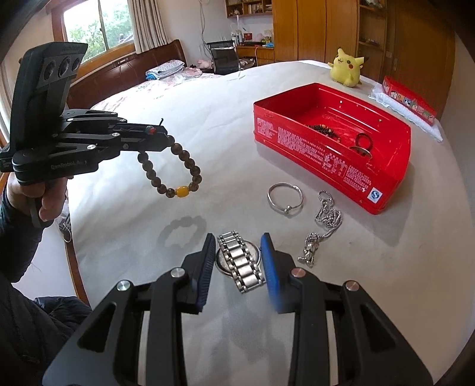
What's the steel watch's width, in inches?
Measured across, the steel watch comes to 1.1 inches.
